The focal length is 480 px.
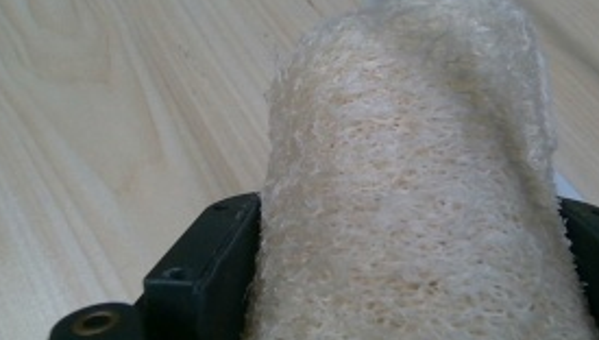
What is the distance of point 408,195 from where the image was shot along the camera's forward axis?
7.3cm

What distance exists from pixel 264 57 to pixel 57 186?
9.3 cm

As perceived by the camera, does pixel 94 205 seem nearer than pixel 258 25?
Yes

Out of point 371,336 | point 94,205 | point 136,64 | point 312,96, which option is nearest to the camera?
point 371,336

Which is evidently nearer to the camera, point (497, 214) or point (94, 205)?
point (497, 214)

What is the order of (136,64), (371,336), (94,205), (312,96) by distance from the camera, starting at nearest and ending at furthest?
(371,336) < (312,96) < (94,205) < (136,64)

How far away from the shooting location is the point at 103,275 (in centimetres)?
16.4

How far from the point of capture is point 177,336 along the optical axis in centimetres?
6.9

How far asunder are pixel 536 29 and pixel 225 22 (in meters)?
0.139

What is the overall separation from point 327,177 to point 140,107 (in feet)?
0.451

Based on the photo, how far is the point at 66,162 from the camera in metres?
0.187

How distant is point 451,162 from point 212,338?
0.046m

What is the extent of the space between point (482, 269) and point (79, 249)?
146 mm

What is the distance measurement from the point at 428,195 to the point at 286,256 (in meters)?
0.025

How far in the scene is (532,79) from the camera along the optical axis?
0.090m

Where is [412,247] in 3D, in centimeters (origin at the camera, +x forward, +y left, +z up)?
(6.8, -1.7, -1.1)

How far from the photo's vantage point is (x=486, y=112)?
81 mm

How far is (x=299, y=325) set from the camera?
6.8 centimetres

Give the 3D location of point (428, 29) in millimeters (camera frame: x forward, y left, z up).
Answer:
(89, -25, 27)

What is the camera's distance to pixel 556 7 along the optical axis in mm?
211

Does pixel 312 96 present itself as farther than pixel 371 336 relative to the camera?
Yes

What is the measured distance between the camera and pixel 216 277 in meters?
0.072

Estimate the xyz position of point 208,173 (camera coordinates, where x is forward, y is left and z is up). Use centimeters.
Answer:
(18.0, 3.3, -0.1)
